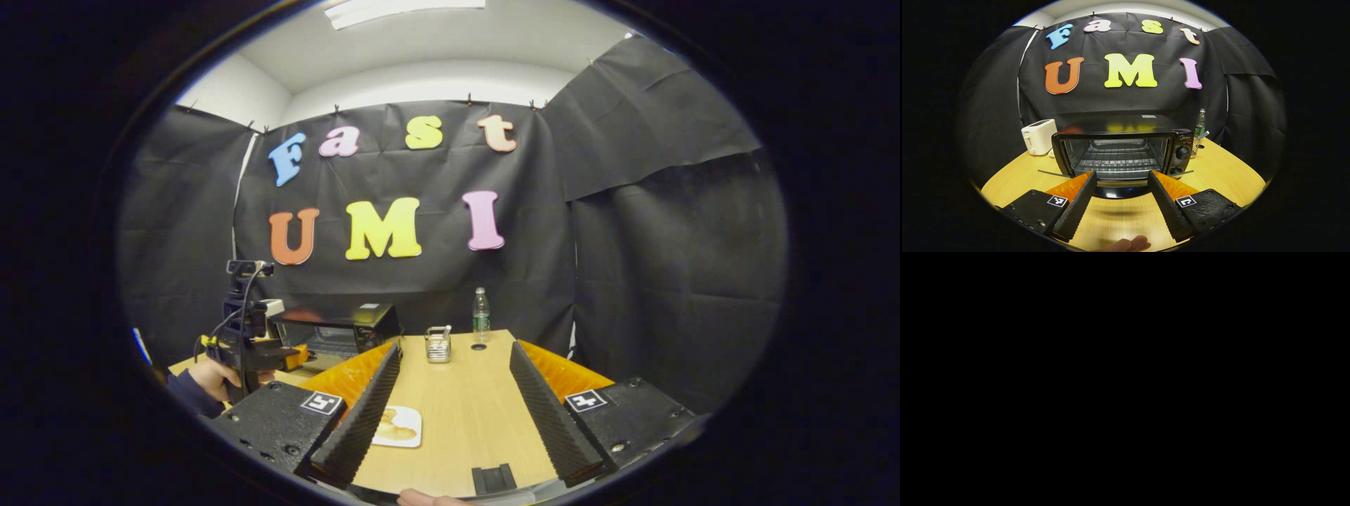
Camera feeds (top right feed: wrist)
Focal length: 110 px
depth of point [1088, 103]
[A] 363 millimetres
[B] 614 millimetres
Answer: B
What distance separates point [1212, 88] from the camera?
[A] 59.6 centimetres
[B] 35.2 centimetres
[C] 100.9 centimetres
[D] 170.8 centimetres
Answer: A
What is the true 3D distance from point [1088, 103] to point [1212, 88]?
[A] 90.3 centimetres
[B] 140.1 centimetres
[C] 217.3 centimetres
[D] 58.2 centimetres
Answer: A
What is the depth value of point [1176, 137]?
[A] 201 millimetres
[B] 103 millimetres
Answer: A
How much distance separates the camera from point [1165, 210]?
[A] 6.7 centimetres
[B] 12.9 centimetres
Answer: A
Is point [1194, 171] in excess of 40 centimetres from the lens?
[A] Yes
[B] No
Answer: B
